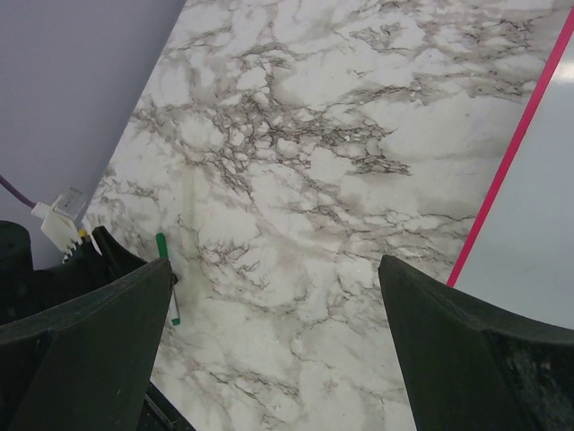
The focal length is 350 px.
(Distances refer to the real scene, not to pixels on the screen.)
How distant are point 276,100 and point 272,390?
0.37 metres

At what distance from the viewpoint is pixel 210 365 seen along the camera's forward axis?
43.9 centimetres

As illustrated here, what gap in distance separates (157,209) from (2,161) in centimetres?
28.6

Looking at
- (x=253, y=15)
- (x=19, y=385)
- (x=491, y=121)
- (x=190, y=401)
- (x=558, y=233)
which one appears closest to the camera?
(x=19, y=385)

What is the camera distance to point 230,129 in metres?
0.53

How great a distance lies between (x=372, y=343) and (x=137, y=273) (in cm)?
28.3

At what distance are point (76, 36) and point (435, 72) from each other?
60.3cm

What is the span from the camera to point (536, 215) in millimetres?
233

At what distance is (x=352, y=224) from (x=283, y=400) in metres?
0.20

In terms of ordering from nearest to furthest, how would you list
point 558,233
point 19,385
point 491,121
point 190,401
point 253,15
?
point 19,385 → point 558,233 → point 491,121 → point 190,401 → point 253,15

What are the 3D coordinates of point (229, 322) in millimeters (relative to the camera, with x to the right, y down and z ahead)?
(-75, 132, 441)

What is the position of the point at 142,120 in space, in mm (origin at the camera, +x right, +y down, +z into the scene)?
(-274, -180, 653)

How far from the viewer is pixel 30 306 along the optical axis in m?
0.36

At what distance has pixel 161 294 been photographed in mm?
136

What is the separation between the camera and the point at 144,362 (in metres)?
0.12

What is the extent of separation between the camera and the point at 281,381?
387 mm

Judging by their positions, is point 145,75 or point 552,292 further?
point 145,75

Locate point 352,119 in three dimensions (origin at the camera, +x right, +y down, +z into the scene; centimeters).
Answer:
(7.6, -11.8, 42.7)

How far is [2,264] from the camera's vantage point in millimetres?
307

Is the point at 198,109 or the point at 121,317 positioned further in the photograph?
the point at 198,109

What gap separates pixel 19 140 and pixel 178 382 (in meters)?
0.49

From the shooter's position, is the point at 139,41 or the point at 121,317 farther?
the point at 139,41

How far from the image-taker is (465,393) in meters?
0.08
